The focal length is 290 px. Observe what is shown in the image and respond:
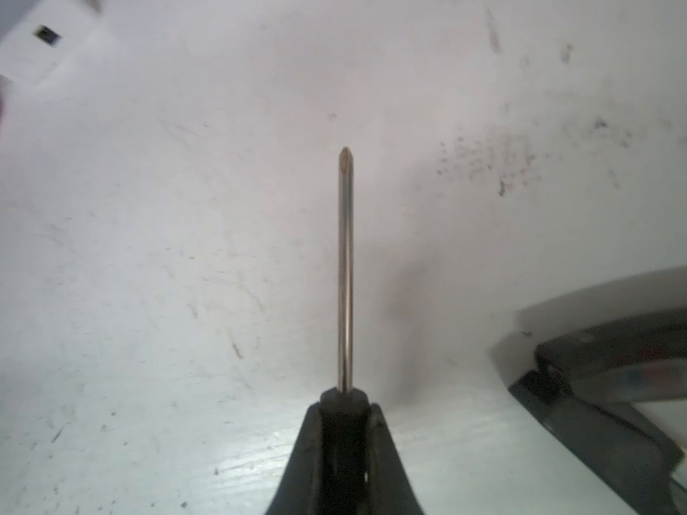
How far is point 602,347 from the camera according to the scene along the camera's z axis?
100 millimetres

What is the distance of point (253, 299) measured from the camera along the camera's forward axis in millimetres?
149

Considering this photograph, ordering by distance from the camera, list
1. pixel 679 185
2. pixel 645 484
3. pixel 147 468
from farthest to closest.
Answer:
pixel 147 468 > pixel 679 185 > pixel 645 484

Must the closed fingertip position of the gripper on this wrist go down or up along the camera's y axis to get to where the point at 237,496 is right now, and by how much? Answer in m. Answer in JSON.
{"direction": "down", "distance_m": 0.062}

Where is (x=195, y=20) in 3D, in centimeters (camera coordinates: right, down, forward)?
(-8.5, -12.8, 16.4)

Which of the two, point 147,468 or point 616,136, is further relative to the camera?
point 147,468

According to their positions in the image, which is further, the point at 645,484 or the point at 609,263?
the point at 609,263

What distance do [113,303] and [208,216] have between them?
7.3 centimetres

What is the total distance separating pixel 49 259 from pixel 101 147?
0.07 meters

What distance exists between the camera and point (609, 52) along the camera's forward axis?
12.5cm

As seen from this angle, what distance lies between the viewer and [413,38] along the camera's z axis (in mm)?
141

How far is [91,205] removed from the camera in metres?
0.17

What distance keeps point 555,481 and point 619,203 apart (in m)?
0.11

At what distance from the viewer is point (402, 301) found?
13.5 cm

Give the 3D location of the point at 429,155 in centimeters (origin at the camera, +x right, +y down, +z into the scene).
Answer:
(4.1, -4.5, 13.7)

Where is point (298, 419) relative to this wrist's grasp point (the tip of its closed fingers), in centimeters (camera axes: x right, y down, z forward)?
(-2.1, 2.4, 4.6)

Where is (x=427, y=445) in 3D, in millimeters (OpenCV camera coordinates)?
(38, 79, 130)

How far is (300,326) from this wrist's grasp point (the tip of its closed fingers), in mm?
55

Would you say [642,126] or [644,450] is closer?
[644,450]

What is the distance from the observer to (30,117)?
0.18 metres

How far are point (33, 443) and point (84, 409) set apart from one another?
0.04 meters

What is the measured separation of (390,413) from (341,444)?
63 mm

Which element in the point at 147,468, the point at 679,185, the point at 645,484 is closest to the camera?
the point at 645,484

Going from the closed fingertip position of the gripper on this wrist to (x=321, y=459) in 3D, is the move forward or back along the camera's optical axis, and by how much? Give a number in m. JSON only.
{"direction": "back", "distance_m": 0.023}

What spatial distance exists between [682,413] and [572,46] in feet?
0.49

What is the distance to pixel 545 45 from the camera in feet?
0.43

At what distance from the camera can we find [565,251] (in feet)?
0.41
